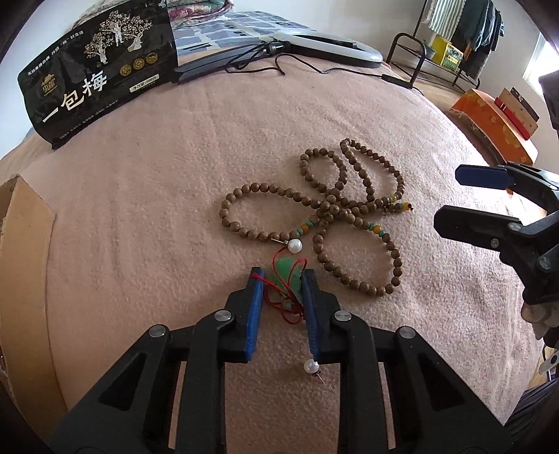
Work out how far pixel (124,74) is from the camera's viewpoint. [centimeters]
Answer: Roughly 17.9 cm.
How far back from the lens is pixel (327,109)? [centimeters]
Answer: Roughly 21.6 cm.
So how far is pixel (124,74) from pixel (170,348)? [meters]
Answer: Roughly 0.317 m.
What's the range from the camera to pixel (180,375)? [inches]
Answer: Roughly 3.5 in.
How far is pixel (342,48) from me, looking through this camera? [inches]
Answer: Roughly 11.4 in.
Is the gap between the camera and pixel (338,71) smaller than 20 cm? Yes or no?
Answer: No.
